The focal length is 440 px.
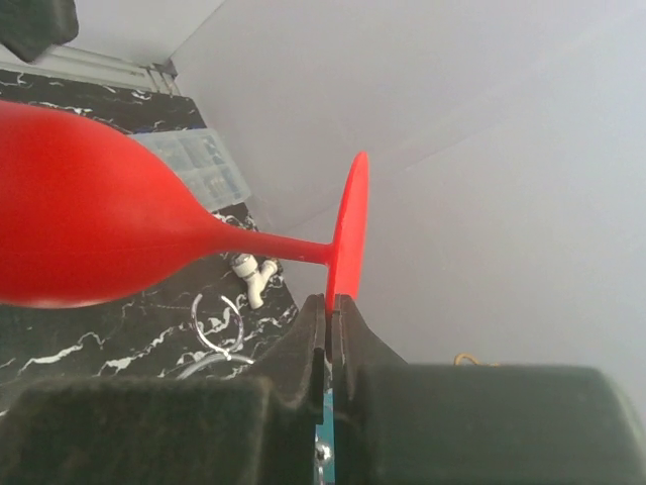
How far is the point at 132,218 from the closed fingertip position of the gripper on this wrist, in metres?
0.067

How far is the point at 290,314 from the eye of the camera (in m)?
0.780

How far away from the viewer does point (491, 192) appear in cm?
63.5

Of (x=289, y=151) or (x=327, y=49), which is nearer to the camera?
(x=327, y=49)

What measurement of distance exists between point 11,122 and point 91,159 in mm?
32

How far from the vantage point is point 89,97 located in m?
0.627

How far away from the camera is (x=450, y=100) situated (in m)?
0.637

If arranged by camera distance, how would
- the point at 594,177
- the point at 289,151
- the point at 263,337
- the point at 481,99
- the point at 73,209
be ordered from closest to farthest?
the point at 73,209 < the point at 594,177 < the point at 481,99 < the point at 263,337 < the point at 289,151

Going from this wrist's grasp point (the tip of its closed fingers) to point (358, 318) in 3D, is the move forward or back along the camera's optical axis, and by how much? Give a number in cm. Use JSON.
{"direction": "back", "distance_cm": 3.6}

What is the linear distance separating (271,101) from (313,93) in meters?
0.083

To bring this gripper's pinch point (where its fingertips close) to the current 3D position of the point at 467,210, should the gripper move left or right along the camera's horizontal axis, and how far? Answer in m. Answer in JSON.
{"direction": "right", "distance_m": 0.222}

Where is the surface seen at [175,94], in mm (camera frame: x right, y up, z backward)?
(-275, 276, -825)

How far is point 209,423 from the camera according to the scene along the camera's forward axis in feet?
0.105

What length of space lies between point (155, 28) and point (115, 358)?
565 millimetres

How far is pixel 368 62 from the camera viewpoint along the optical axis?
67.9 centimetres

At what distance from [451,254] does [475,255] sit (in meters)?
0.036

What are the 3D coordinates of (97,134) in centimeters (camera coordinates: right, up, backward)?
(-8.4, 4.0, -16.5)

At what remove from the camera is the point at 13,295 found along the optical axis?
155 millimetres

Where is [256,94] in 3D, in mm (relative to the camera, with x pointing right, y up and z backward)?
(-115, 259, -773)

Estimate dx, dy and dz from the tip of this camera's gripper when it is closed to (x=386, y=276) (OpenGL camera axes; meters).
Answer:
(0.109, -0.037, -0.578)

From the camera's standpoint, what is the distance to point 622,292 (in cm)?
58.5

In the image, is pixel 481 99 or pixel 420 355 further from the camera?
pixel 420 355

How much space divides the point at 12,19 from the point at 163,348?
1.629 ft

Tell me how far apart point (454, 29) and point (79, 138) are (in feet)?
1.964

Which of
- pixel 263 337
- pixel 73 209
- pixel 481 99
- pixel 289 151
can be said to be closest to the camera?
pixel 73 209

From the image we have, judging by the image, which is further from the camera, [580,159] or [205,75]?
[205,75]

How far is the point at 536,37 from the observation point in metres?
0.578
